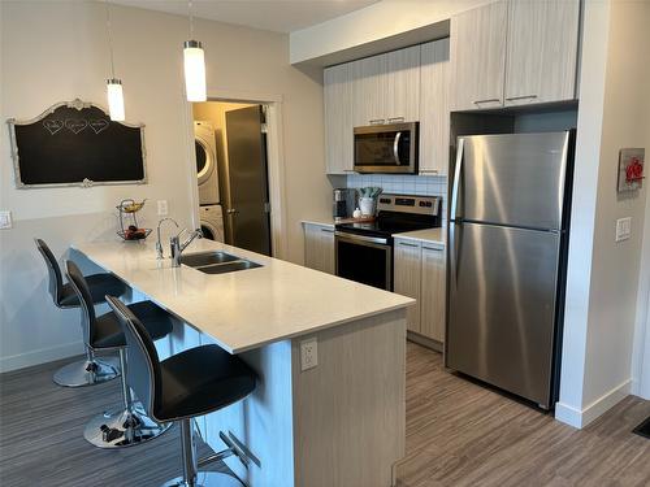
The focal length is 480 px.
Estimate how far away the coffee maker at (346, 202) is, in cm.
509.8
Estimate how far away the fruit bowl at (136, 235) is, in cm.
377.3
